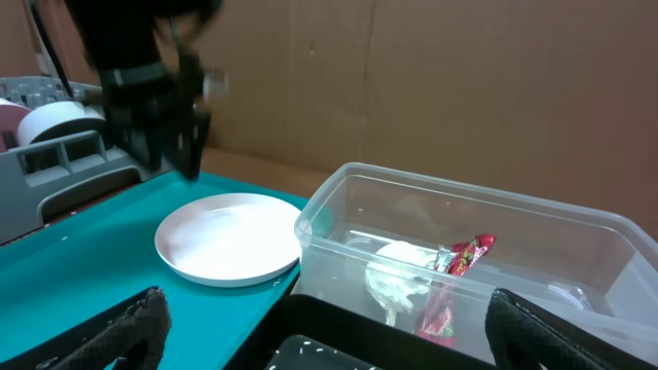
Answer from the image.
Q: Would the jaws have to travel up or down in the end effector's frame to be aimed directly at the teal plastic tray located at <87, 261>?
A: Down.
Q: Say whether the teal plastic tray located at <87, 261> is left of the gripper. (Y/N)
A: Y.
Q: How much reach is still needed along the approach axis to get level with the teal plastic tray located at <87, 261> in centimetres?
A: Roughly 22.9 centimetres.
